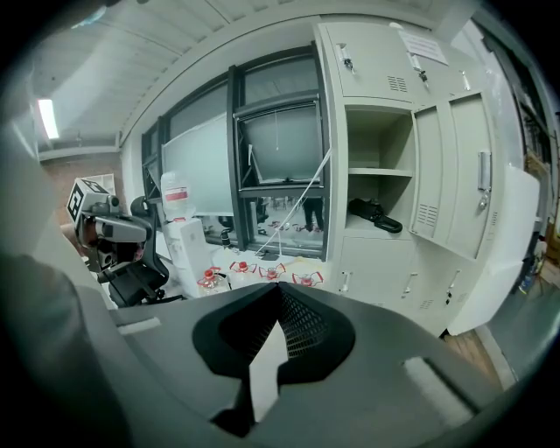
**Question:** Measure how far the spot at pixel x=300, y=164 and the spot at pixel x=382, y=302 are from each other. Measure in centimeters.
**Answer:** My estimate is 131.7 cm.

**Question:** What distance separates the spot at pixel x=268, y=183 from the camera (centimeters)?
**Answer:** 154.8 cm or so.

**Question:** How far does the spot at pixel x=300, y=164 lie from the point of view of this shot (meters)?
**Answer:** Looks like 1.317 m.

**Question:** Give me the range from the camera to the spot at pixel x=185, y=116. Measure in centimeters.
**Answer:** 148.4 cm or so.

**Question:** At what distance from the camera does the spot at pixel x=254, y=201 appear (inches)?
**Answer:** The depth is 59.3 in.

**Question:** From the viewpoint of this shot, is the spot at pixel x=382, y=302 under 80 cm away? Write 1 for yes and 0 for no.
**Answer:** 1

